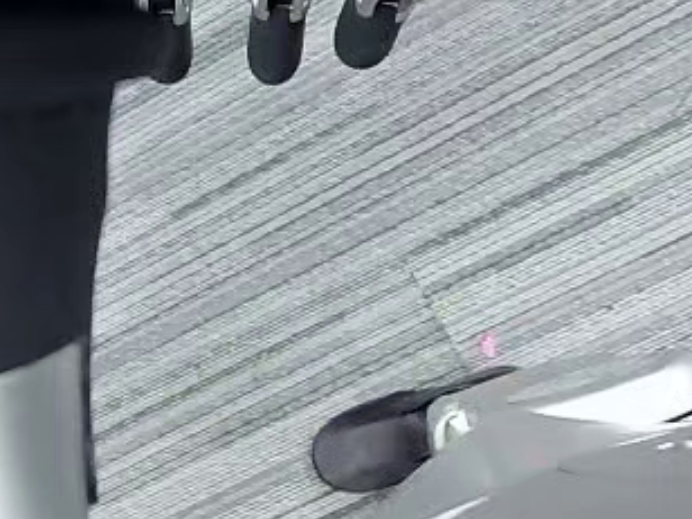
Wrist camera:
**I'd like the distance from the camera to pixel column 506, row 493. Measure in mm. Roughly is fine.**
181 millimetres

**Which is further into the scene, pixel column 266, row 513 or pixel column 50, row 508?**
Pixel column 266, row 513

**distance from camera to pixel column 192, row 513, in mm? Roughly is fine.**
593 millimetres

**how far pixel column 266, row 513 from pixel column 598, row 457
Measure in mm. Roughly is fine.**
455 millimetres

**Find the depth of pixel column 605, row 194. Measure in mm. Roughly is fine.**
631 millimetres

